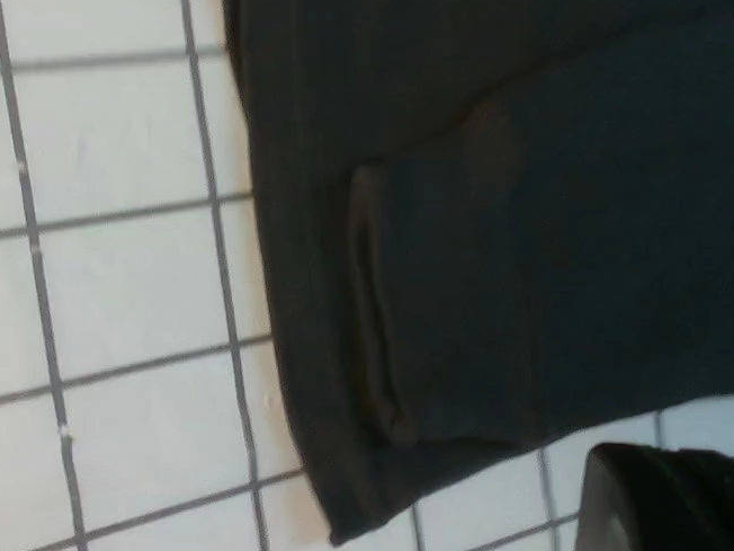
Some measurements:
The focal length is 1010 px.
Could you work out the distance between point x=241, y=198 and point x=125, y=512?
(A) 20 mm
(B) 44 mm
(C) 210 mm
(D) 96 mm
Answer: D
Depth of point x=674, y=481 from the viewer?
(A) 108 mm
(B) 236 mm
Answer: A
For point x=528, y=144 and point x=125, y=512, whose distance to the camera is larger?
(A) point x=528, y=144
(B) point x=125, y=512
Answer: A
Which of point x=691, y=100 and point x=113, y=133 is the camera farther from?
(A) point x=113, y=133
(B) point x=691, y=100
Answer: B
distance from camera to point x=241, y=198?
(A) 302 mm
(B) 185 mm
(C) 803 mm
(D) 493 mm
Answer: A
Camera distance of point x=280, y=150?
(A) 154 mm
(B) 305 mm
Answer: B
